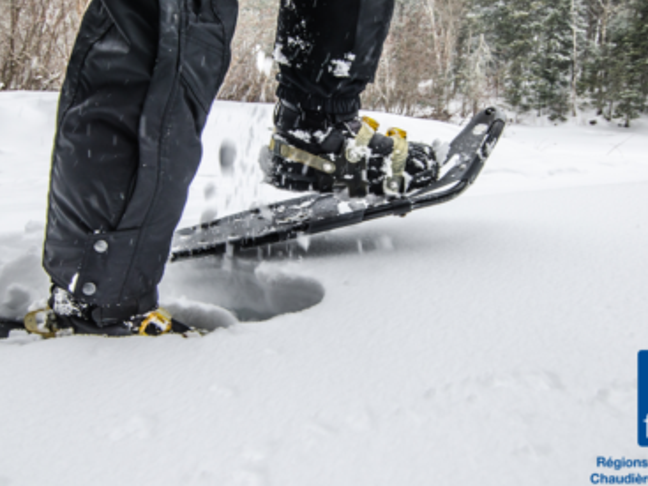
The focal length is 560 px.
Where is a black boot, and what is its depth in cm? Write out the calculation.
Pixel: (343, 154)
Opposite edges: (271, 144), (437, 170)
Size in the image = √((437 - 271)² + (170 - 144)²) = 168 px
Real size ≈ 31.3 cm
Depth = focal length · real size / size in the image = 560 · 31.3 / 168 = 104.3 cm
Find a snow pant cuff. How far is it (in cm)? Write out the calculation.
Pixel: (320, 101)
Opposite edges: (276, 94), (359, 108)
Size in the image = √((359 - 276)² + (108 - 94)²) = 84 px
Real size ≈ 15.9 cm
Depth = focal length · real size / size in the image = 560 · 15.9 / 84 = 106.0 cm
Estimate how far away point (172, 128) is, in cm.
63.2
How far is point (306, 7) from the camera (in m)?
1.029
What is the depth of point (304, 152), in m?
1.038
